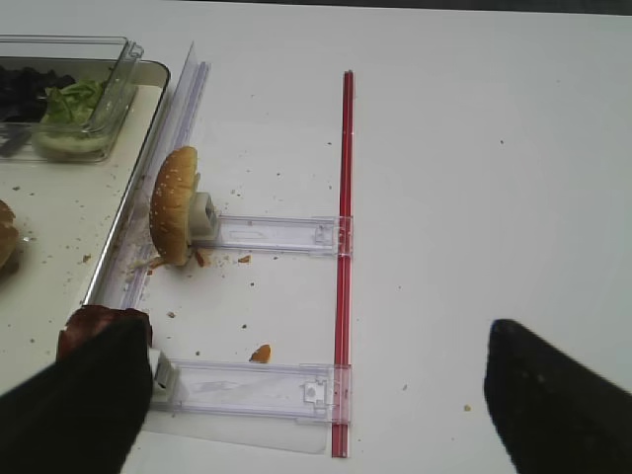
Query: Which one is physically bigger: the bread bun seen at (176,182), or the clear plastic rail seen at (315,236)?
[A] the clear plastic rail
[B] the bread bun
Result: [A] the clear plastic rail
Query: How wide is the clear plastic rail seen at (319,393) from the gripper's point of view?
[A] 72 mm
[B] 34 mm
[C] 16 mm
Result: [B] 34 mm
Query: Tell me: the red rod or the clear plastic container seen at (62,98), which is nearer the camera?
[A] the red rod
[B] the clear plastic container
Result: [A] the red rod
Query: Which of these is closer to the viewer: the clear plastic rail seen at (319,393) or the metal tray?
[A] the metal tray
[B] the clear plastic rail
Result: [B] the clear plastic rail
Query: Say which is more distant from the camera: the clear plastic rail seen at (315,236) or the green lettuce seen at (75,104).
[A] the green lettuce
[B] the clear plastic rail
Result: [A] the green lettuce
